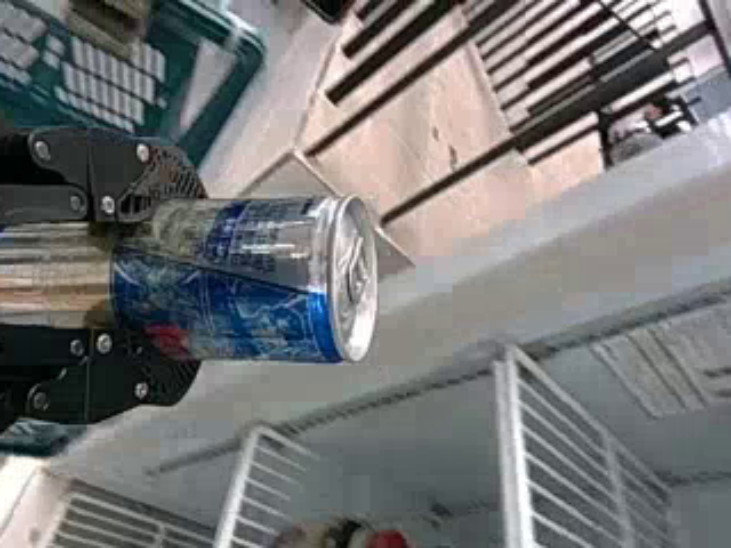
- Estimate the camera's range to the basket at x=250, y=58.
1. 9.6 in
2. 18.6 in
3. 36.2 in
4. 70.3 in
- 1
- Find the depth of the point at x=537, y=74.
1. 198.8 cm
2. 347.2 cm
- 2
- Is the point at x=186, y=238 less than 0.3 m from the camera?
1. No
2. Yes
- 2
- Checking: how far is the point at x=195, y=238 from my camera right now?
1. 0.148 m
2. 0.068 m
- 1
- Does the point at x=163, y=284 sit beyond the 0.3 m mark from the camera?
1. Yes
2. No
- 2
